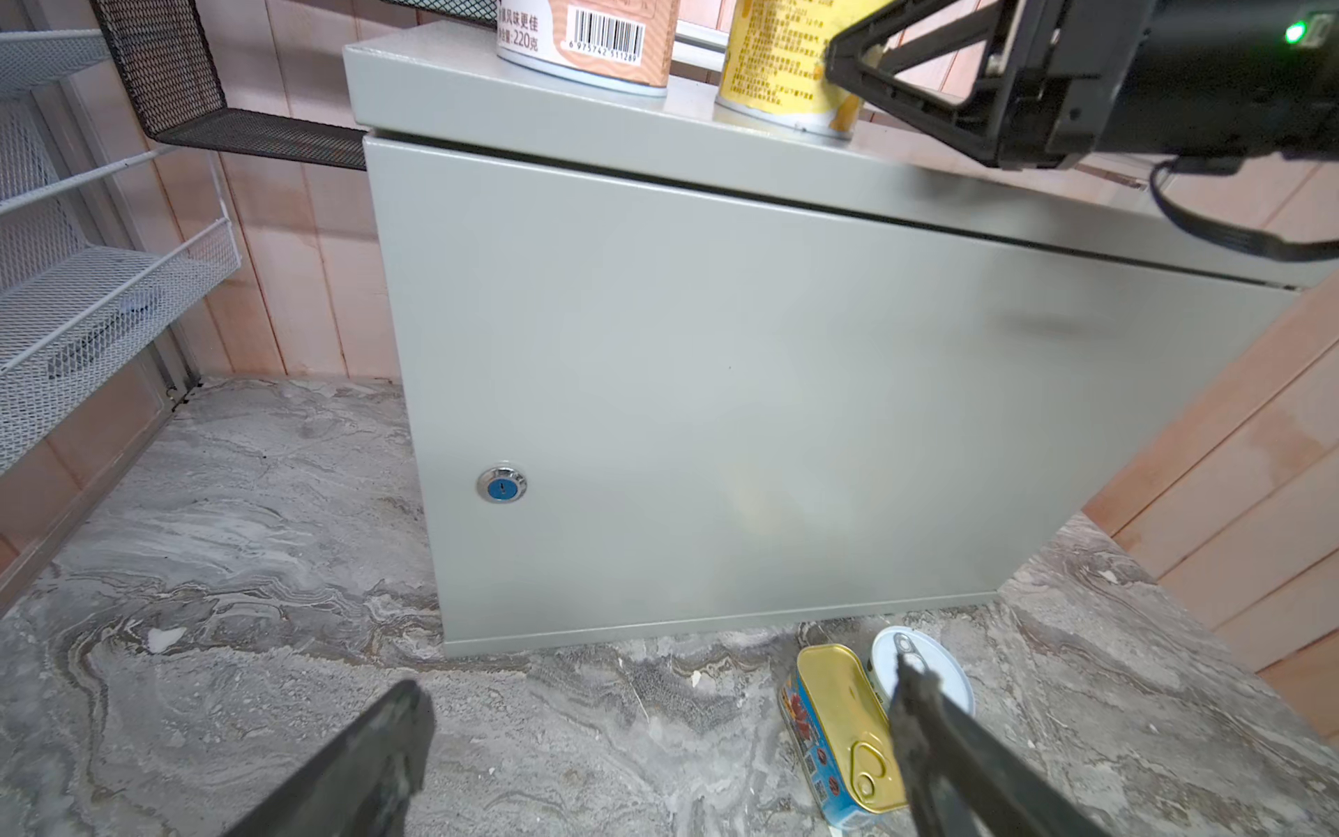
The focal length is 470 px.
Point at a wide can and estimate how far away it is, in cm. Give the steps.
Pixel: (597, 42)
Opposite edges: (496, 48), (672, 48)
Apparent size = 672 - 496 = 176 px
Real size: about 7.0 cm
Distance from the camera = focal length * real size / apparent size = 470 * 7.0 / 176 = 18.7 cm
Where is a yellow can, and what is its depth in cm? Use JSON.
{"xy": [774, 85], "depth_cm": 20.7}
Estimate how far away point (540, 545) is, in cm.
30.1
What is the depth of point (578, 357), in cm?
22.4
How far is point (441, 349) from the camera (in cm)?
20.8
